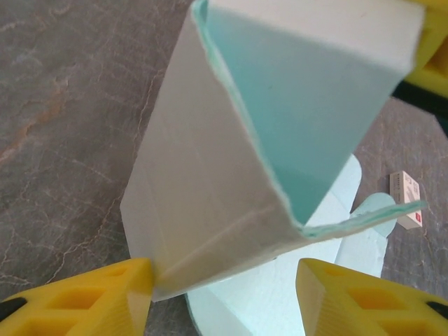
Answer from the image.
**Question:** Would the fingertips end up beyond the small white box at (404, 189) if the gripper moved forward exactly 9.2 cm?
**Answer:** No

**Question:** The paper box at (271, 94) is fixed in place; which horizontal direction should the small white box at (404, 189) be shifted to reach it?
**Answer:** Left

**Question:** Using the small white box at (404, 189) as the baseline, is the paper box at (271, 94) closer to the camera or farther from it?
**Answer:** Closer

